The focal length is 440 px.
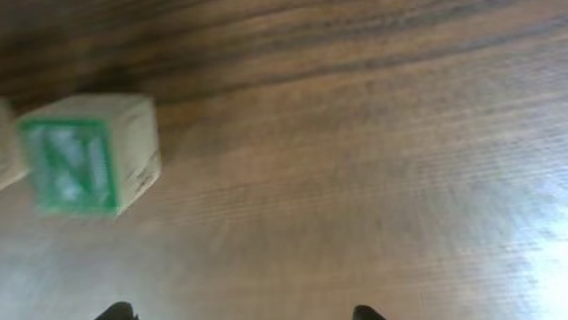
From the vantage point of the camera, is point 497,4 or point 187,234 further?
point 187,234

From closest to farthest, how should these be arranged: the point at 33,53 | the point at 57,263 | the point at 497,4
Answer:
the point at 497,4 → the point at 33,53 → the point at 57,263

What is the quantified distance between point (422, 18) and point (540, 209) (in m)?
0.07

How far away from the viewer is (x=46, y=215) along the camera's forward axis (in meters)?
0.17

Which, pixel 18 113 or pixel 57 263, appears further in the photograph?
pixel 57 263

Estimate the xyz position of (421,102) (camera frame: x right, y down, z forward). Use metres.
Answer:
(0.040, -0.017, 0.134)

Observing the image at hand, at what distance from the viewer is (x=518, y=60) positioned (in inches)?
5.03

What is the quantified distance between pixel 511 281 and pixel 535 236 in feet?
0.06

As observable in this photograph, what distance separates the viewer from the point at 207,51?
137 mm

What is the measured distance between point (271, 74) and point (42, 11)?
0.260 ft

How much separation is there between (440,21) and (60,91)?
123mm

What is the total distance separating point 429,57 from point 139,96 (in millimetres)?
91

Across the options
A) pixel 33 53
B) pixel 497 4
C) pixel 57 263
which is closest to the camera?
pixel 497 4

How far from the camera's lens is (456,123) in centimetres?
13.5

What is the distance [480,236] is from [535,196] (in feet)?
0.07

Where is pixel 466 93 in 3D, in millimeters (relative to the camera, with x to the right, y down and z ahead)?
(52, -19, 132)

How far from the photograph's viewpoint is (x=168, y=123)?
14.6 cm

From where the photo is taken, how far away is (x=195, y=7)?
0.13 m

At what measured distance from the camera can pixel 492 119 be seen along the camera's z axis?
134 mm

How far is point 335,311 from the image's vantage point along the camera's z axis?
162mm

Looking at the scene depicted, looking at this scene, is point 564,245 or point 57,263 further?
point 57,263

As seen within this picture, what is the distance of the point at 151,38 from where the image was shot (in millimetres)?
138

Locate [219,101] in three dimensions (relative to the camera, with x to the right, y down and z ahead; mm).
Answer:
(-21, -19, 142)
